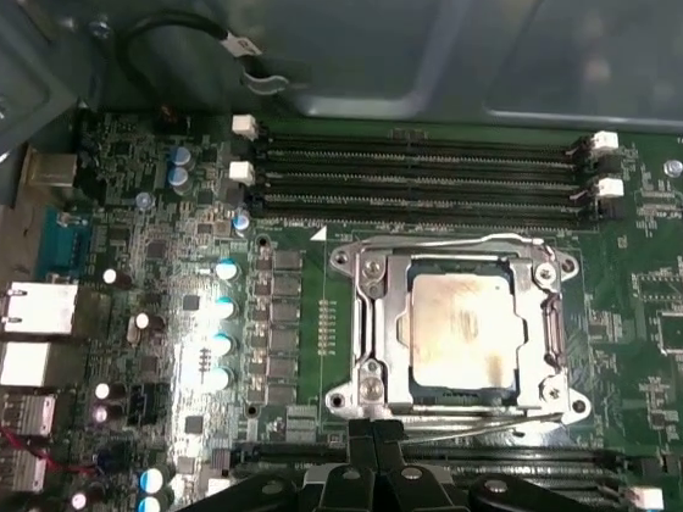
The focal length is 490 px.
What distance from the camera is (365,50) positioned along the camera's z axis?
0.575 feet

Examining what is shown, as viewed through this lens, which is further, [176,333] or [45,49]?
[176,333]

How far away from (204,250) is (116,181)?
4.9cm

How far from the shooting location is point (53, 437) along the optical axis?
0.168m

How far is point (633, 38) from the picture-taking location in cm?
16.0

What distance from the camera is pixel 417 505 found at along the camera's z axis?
0.330 feet

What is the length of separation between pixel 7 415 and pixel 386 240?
151 mm

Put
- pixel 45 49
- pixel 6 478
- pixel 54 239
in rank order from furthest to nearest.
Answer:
pixel 54 239 > pixel 6 478 > pixel 45 49

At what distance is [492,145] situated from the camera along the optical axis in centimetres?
20.9

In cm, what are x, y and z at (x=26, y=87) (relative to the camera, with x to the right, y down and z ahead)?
(-9.2, -4.9, 14.0)

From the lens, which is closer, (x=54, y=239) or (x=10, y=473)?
(x=10, y=473)

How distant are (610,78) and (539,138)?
37mm

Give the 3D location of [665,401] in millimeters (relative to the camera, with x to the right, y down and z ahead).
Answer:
(129, 58, 190)

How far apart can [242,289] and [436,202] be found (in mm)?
88

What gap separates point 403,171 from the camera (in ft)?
0.668

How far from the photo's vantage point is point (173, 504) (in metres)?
0.174

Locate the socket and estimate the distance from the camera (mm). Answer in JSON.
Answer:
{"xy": [461, 330], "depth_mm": 185}

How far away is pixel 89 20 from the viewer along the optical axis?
6.06 inches

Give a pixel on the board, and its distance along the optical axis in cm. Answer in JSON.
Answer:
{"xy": [139, 239], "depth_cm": 19.7}
